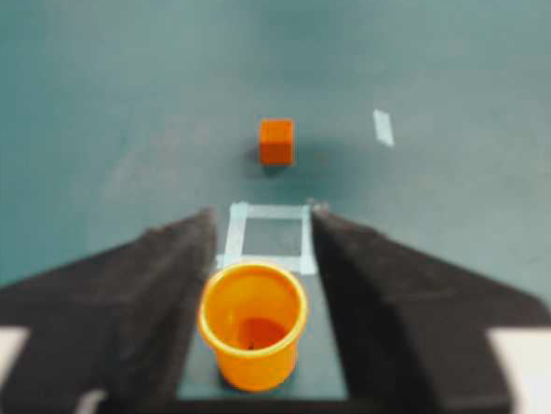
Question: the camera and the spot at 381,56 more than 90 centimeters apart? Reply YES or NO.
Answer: NO

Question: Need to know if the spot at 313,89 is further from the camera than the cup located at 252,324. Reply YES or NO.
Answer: YES

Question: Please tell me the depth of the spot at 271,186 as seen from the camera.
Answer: about 43.9 centimeters

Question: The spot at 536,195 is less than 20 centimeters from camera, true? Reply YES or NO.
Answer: NO

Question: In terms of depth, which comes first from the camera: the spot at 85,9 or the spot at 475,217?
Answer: the spot at 475,217

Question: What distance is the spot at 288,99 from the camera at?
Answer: about 51.6 centimeters

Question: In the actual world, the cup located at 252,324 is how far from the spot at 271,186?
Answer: about 11.8 centimeters

